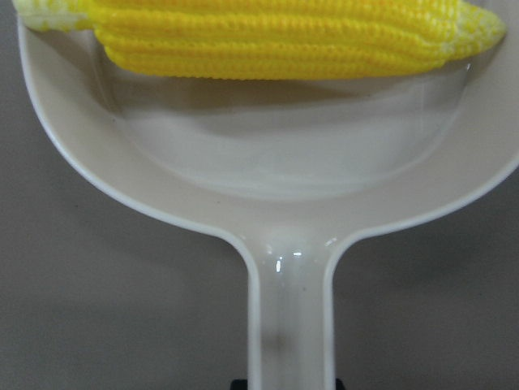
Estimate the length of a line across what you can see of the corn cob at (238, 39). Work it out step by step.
Real span: about 17.9 cm
Opposite edges: (98, 39), (500, 39)
Apparent span = 500 - 98 = 402 px
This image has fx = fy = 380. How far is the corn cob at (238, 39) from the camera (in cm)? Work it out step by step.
Distance = focal length * real span / apparent span = 380 * 17.9 / 402 = 16.9 cm
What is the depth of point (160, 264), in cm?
20.7
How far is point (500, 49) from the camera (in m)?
0.176
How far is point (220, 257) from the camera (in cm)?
20.4
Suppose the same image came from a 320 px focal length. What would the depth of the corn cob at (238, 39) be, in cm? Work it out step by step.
Distance = focal length * real span / apparent span = 320 * 17.9 / 402 = 14.2 cm
